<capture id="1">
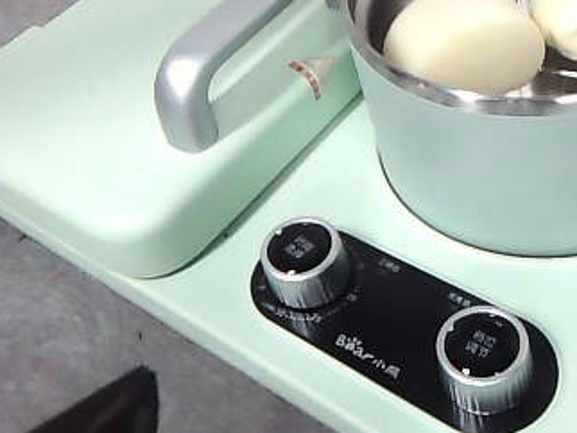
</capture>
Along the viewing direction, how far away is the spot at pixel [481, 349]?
roughly 0.274 meters

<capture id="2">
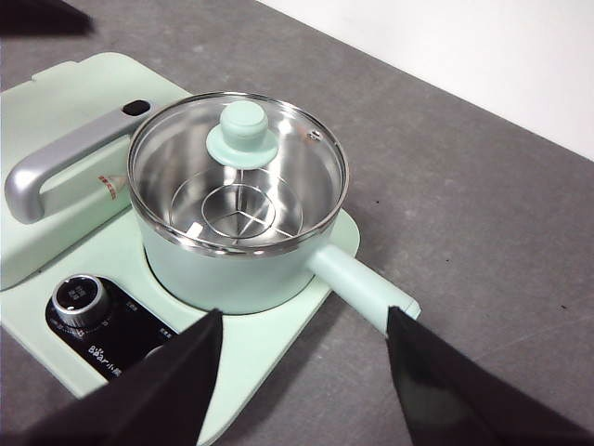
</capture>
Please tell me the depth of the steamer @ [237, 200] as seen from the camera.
roughly 0.329 meters

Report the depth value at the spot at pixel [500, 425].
roughly 0.068 meters

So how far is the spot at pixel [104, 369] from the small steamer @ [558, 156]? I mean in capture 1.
roughly 0.241 meters

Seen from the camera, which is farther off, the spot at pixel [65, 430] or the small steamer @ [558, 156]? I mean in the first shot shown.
the small steamer @ [558, 156]

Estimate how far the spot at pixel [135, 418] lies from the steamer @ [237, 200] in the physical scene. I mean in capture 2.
roughly 0.263 meters

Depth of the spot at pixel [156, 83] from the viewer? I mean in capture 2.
roughly 0.432 meters

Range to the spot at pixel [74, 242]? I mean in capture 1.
roughly 0.367 meters

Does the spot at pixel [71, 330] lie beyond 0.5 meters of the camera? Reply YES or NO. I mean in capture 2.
NO

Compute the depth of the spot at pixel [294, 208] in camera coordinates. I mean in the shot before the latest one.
roughly 0.364 meters

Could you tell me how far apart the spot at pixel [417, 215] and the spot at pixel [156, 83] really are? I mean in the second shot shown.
roughly 0.321 meters

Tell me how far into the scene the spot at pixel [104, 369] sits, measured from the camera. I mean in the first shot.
roughly 0.402 meters

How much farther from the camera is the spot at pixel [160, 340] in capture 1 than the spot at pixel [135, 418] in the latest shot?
0.332 meters

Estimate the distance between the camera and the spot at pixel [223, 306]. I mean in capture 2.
roughly 0.311 meters

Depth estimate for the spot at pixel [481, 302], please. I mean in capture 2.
roughly 0.430 meters

